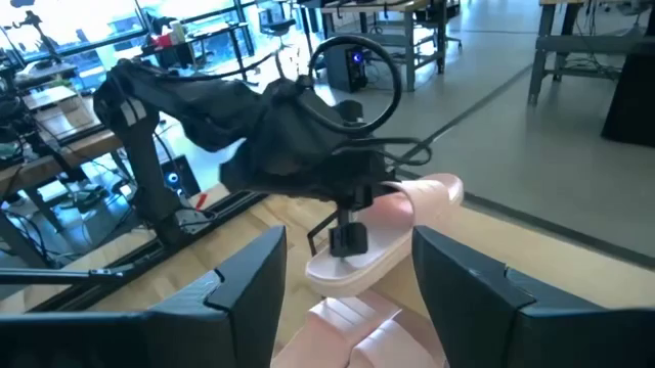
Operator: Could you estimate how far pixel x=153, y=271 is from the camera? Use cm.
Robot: 72.9 cm.
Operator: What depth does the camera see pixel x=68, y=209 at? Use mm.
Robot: 2608 mm.
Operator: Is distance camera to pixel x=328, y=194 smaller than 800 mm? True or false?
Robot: True.
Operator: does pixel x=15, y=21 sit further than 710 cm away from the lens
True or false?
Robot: False.
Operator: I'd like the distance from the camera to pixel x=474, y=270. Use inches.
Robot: 3.0 in.
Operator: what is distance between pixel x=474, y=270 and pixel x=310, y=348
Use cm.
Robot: 47.6 cm.
